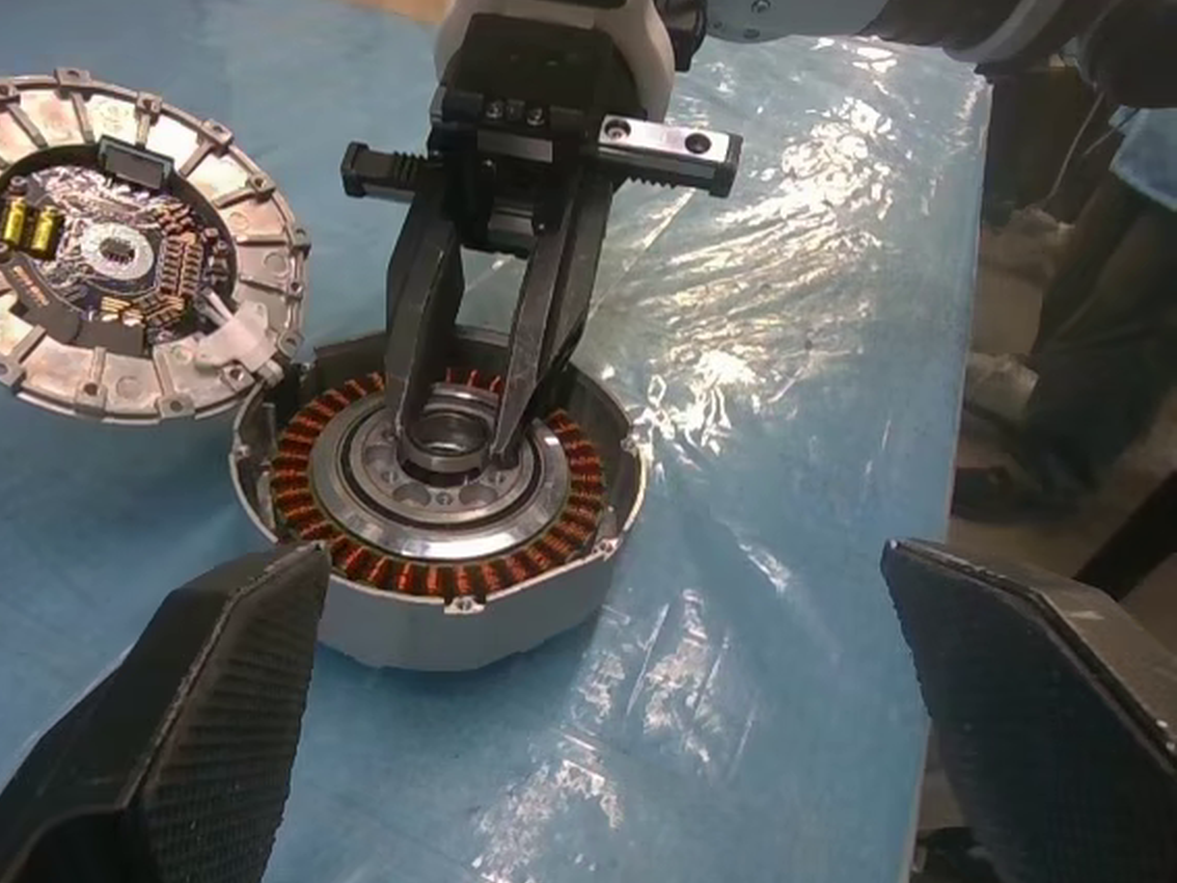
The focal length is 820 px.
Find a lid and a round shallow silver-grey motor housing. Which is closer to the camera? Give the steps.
Lid: pixel (81, 235), depth ~ 19.4 cm
Round shallow silver-grey motor housing: pixel (463, 568), depth ~ 17.3 cm
Depths: 17.3 < 19.4
Closer: round shallow silver-grey motor housing
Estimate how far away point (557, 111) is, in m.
0.193
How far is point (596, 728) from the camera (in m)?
0.186
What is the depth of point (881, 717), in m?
0.197
